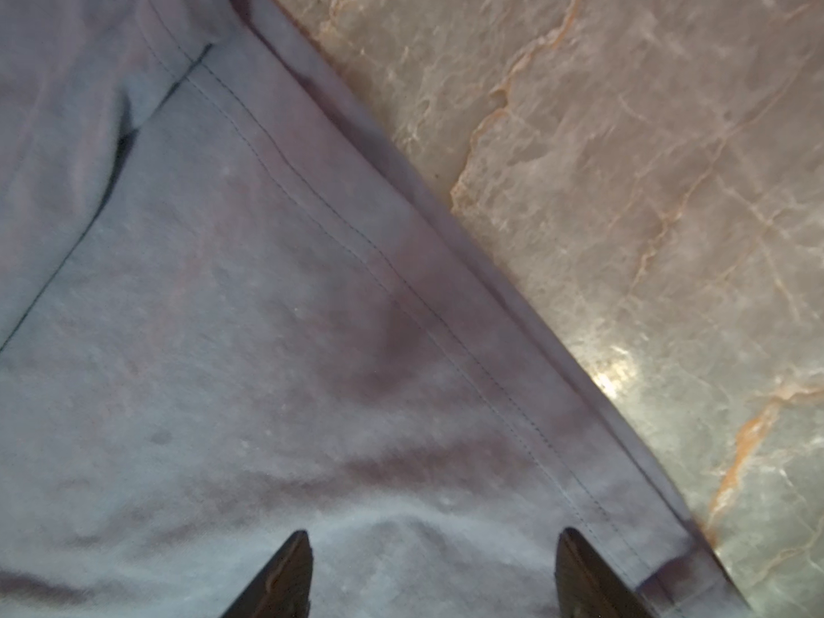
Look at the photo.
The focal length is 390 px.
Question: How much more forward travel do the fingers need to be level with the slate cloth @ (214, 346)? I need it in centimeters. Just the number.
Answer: 5.2

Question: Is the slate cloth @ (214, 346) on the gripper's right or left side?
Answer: left

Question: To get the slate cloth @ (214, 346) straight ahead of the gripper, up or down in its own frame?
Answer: up

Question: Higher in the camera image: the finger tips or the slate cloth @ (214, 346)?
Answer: the slate cloth @ (214, 346)

